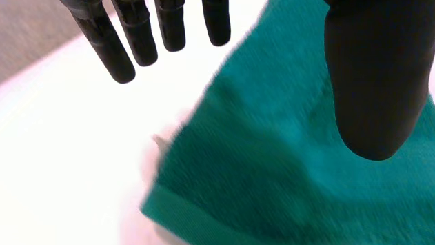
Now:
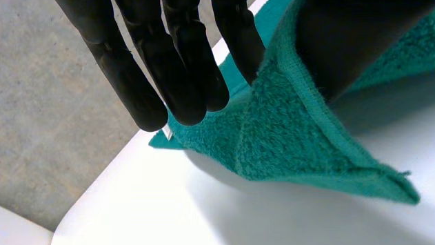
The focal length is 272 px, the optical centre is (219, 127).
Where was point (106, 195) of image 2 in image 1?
[3, 113]
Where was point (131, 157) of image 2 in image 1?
[36, 84]
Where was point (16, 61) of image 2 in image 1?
out of view
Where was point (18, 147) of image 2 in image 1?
out of view
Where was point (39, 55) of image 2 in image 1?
out of view
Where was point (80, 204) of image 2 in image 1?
out of view
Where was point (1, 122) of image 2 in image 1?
out of view
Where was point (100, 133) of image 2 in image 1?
[9, 51]
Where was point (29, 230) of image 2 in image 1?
out of view
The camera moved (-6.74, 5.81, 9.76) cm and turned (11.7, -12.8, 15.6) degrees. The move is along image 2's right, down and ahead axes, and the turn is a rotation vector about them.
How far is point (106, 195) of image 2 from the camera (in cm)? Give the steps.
Same point in image 1: (3, 113)
Lens distortion: small
Corrected for the turn = (3, 113) rotated by (-11.7, 12.8, -15.6) degrees = (94, 212)
Parallax in y = 212 − 195 = 17 px
Pixels from centre = 212 − 127 = 85 px
Depth = (focal length × move down − pixels from centre × move ahead) ÷ parallax = (272 × 5.81 − 85 × 9.76) ÷ 17 = (1580.32 − 829.6) ÷ 17 = 750.72 ÷ 17 = 44.2 cm
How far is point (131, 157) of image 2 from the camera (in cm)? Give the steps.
Same point in image 1: (36, 84)
Lens distortion: small
Corrected for the turn = (36, 84) rotated by (-11.7, 12.8, -15.6) degrees = (116, 179)
Parallax in y = 179 − 157 = 22 px
Pixels from centre = 179 − 127 = 52 px
Depth = (focal length × move down − pixels from centre × move ahead) ÷ parallax = (272 × 5.81 − 52 × 9.76) ÷ 22 = (1580.32 − 507.52) ÷ 22 = 1072.8 ÷ 22 = 48.8 cm
